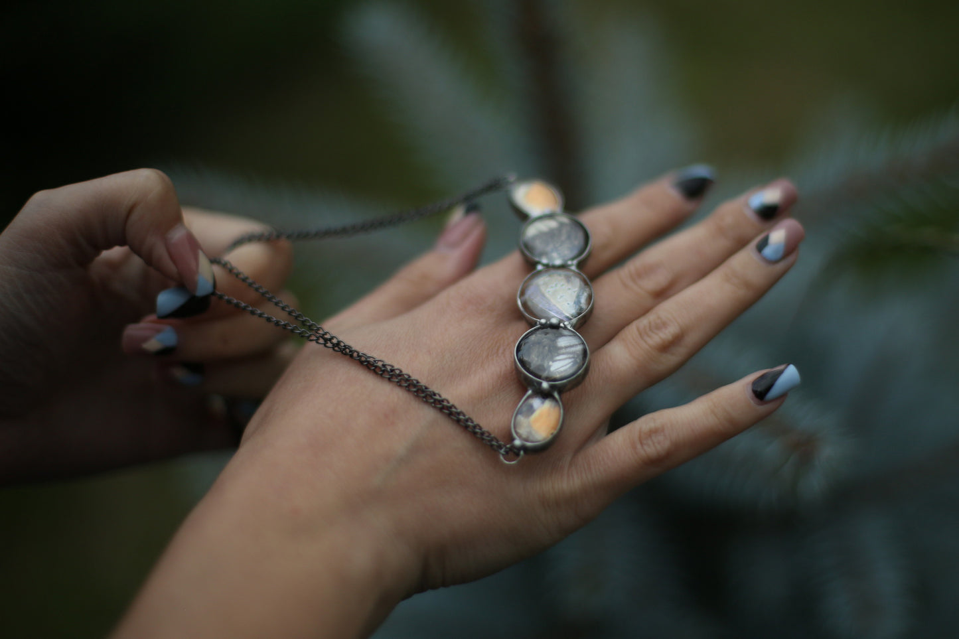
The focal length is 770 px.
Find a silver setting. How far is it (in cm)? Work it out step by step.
Pixel: (559, 322)
Edges: (542, 449), (551, 186)
Apparent size = sqrt((551 - 542)^2 + (449 - 186)^2) = 263 px
Physical size ≈ 7.0 cm
Distance = focal length * physical size / apparent size = 770 * 7.0 / 263 = 20.5 cm
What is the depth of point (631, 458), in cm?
18.9
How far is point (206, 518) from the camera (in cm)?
16.8
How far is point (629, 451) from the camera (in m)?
0.19
